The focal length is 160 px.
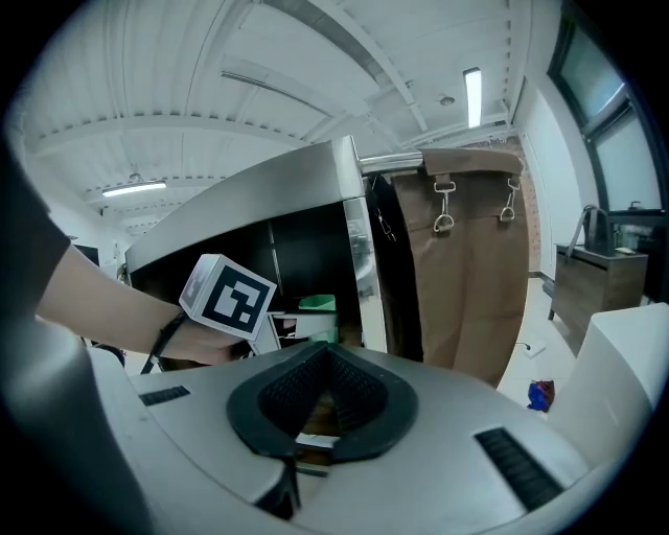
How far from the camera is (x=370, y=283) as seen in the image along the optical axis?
0.559 feet

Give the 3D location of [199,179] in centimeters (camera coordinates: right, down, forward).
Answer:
(-267.7, -174.5, 235.8)

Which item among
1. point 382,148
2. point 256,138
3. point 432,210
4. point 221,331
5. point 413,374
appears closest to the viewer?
point 413,374

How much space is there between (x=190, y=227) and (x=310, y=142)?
3.023 m

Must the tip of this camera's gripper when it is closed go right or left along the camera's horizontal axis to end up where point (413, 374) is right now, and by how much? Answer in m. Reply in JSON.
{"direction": "right", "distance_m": 0.046}

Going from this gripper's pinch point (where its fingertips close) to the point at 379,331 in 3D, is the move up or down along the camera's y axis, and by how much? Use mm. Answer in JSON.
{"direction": "down", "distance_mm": 26}

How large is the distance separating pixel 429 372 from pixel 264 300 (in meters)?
0.149

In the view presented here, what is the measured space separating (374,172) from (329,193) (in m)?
0.061

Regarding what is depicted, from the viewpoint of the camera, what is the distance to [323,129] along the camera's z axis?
204.3 centimetres

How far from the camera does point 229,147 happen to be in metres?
1.903

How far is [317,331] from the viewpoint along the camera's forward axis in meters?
0.210

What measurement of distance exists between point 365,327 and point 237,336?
0.141 m

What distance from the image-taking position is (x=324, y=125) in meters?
1.976

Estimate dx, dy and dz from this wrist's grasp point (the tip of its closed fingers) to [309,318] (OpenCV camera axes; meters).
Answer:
(-0.023, 0.016, 0.095)

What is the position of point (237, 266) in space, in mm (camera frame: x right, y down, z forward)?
(-90, 1, 137)

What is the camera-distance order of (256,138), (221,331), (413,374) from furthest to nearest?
(256,138), (221,331), (413,374)

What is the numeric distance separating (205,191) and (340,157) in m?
0.203

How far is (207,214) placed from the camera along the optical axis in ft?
0.628

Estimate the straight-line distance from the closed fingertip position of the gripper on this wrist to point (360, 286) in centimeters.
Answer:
8.2

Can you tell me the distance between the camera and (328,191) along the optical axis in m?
0.164

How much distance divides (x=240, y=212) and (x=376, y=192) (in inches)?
7.37

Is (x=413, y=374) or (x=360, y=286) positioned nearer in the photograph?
(x=413, y=374)

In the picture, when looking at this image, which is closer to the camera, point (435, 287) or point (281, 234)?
point (435, 287)

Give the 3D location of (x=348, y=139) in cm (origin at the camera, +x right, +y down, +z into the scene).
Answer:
(1.8, -14.4, 15.0)

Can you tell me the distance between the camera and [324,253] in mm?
620

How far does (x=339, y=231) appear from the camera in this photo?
23.60 inches

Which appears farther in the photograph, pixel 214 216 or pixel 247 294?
pixel 214 216
